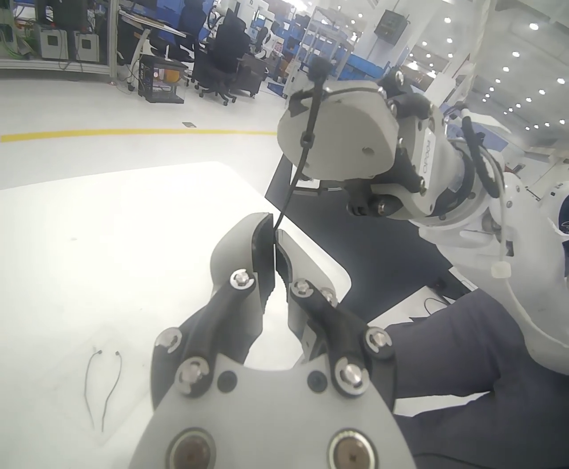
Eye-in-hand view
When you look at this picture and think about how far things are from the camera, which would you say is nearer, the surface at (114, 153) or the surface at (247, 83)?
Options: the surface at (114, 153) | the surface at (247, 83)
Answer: the surface at (114, 153)
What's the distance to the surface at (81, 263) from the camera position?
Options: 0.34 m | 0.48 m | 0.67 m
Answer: 0.34 m
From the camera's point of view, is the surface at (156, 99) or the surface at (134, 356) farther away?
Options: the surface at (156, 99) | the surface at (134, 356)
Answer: the surface at (156, 99)
